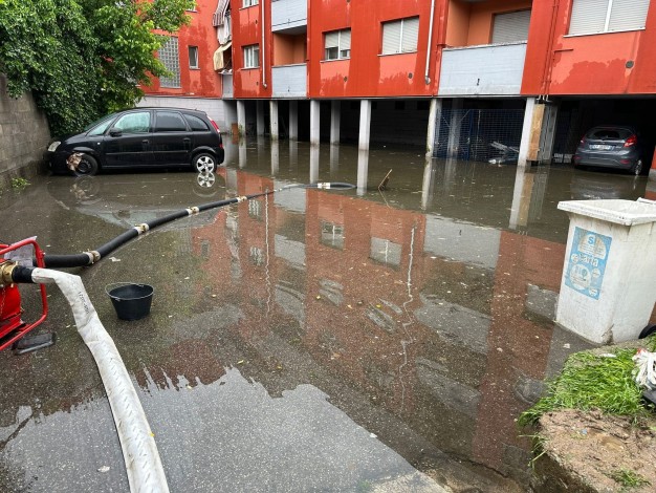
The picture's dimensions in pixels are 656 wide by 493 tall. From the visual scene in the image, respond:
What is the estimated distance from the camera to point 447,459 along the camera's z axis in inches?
103

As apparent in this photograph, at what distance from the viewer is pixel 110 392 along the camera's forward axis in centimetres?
304

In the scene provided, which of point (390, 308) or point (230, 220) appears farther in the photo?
point (230, 220)

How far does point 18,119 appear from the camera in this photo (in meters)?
10.5

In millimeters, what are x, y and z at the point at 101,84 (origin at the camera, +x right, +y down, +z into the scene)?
(-7049, -5030, 14328)

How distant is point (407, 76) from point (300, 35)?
10504 millimetres

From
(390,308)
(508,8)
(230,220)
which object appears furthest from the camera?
(508,8)

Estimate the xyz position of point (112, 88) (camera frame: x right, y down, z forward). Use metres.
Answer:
(-6.73, -4.93, 14.41)

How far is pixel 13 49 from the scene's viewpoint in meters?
9.90

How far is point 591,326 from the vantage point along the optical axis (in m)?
3.80

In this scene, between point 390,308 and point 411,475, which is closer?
point 411,475

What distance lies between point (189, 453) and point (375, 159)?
637 inches

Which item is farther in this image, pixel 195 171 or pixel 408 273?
pixel 195 171

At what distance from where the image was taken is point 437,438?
278 cm

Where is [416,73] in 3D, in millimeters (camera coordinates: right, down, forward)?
(3531, -6875, 18391)

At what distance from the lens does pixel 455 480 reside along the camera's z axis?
8.05ft

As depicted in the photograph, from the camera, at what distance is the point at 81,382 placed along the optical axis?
325 centimetres

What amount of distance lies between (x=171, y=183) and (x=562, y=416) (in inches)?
412

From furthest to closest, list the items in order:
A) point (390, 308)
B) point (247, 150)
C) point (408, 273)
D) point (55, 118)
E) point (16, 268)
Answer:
point (247, 150) > point (55, 118) > point (408, 273) > point (390, 308) > point (16, 268)

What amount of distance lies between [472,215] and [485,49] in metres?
10.4

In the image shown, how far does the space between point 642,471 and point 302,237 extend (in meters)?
5.28

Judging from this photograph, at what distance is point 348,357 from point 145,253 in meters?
3.55

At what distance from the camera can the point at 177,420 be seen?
9.46 ft
